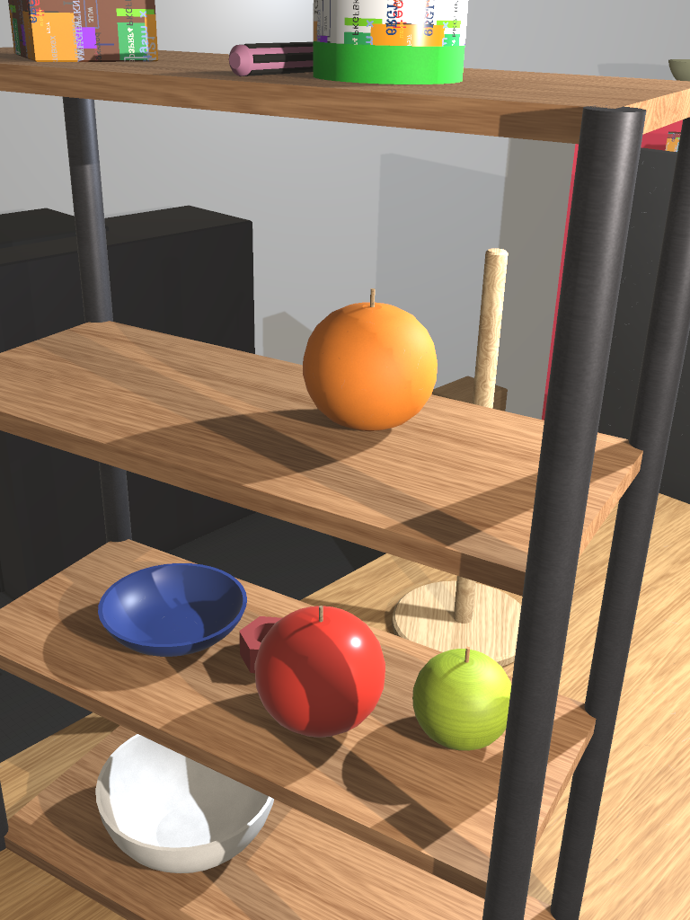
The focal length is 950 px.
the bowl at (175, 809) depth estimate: 31.0 inches.
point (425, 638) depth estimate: 39.8 inches.
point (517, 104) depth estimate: 13.6 inches.
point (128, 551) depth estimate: 31.2 inches.
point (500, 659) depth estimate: 38.7 inches.
